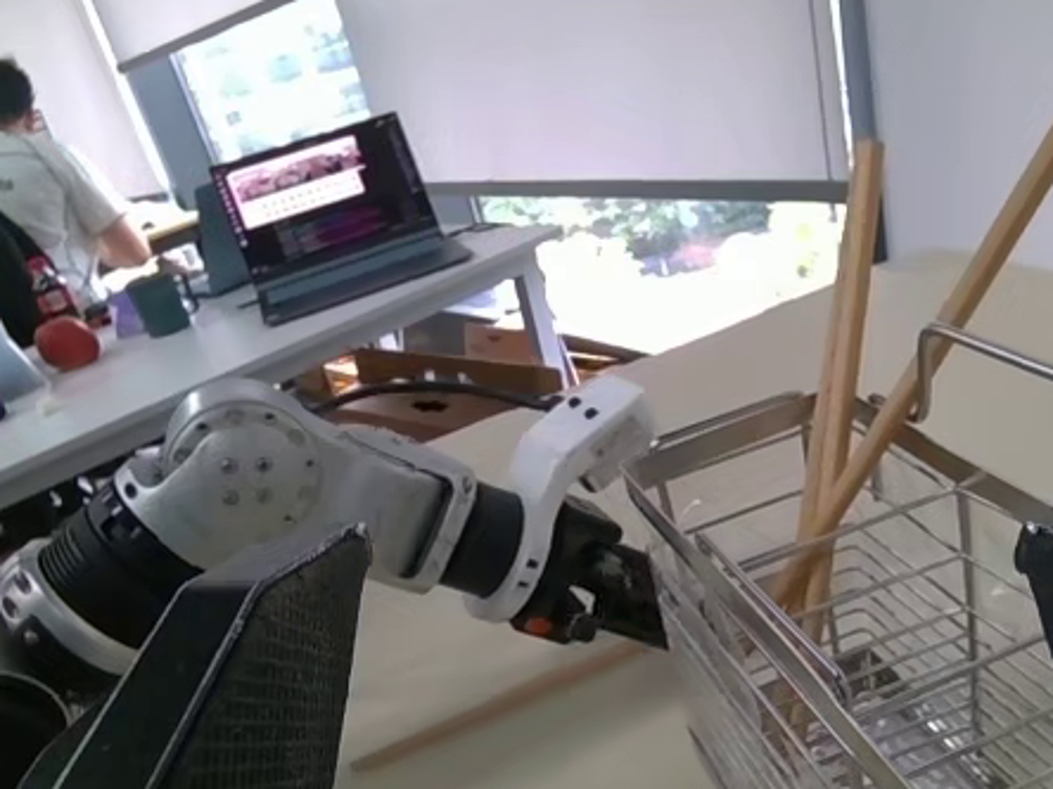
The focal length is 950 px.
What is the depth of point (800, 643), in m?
0.211
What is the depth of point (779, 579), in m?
0.312
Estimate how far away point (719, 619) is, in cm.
26.2
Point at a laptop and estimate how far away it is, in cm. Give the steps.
Pixel: (333, 216)
Edges: (241, 247), (423, 186)
Size in the image = sqrt((423 - 241)^2 + (247 - 186)^2) = 192 px
Physical size ≈ 30.0 cm
Depth = focal length * physical size / size in the image = 950 * 30.0 / 192 = 148.4 cm
